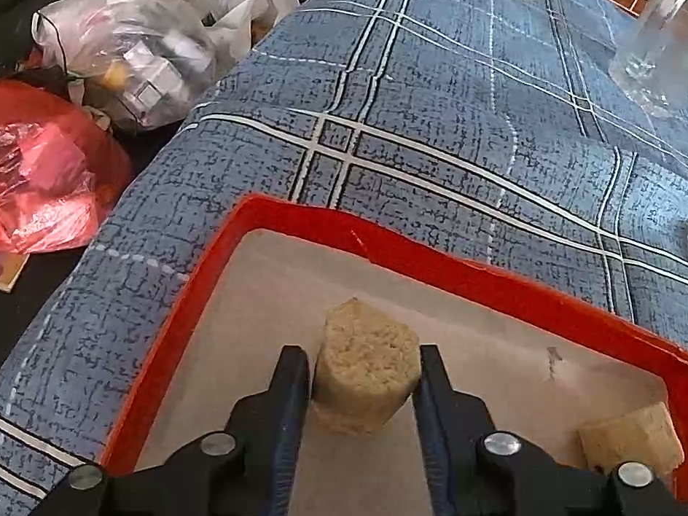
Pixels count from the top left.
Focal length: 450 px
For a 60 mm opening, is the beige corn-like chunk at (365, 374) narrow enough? yes
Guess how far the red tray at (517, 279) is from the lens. 143 mm
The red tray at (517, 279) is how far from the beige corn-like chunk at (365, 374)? 68 mm
